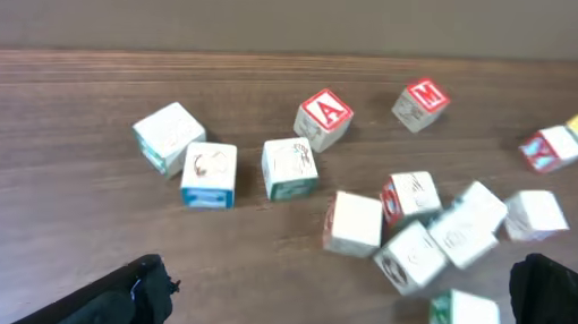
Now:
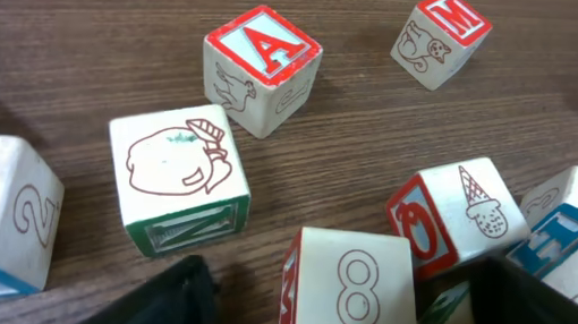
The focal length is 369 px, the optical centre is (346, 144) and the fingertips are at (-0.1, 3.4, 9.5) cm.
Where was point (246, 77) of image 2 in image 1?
[316, 125]
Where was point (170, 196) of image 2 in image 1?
[288, 174]
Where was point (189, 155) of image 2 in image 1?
[295, 158]
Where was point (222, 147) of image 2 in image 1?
[307, 156]
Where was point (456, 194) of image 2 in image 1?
[407, 187]
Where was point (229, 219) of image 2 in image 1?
[306, 187]
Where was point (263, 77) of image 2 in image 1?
[324, 126]
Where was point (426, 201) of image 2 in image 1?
[393, 188]
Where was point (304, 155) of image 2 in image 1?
[339, 162]
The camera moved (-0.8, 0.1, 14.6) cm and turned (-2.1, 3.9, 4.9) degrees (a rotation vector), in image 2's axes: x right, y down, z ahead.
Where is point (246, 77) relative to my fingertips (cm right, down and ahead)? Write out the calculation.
Match in image 1: (316, 125)
Lens distortion: small
With the camera's turn undone = (316, 125) rotated by (2.1, -3.9, -4.9) degrees = (288, 115)
Shift in x = 288 - 246 = 42 px
Pixels from centre = 288 - 346 = -58 px
Depth = (focal length · move right - pixels from centre · move ahead) / shift = (369 · (-0.8) - (-58) · 14.6) / 42 = (-295.2 - (-846.8)) / 42 = 551.6 / 42 = 13.1 cm
Right of the camera = (x - centre x) · depth / focal length = (246 - 346) · 13.1 / 369 = -3.6 cm
Down from the camera = (y - centre y) · depth / focal length = (77 - 144) · 13.1 / 369 = -2.4 cm
From the fingertips = (right, down, depth) - fingertips = (-3.6, -2.4, 13.1) - (-0.1, 3.4, 9.5) = (-3.5, -5.8, 3.6) cm
If I closed now, would that point be between the fingertips? no
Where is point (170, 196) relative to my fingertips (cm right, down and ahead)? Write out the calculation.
Match in image 1: (288, 174)
Lens distortion: small
With the camera's turn undone = (288, 174) rotated by (2.1, -3.9, -4.9) degrees = (264, 167)
Shift in x = 264 - 170 = 94 px
Pixels from centre = 264 - 346 = -82 px
Depth = (focal length · move right - pixels from centre · move ahead) / shift = (369 · (-0.8) - (-82) · 14.6) / 94 = (-295.2 - (-1197.2)) / 94 = 902 / 94 = 9.6 cm
Right of the camera = (x - centre x) · depth / focal length = (170 - 346) · 9.6 / 369 = -4.6 cm
Down from the camera = (y - centre y) · depth / focal length = (196 - 144) · 9.6 / 369 = 1.4 cm
From the fingertips = (right, down, depth) - fingertips = (-4.6, 1.4, 9.6) - (-0.1, 3.4, 9.5) = (-4.5, -2.0, 0.1) cm
If I closed now, would that point be between the fingertips? maybe
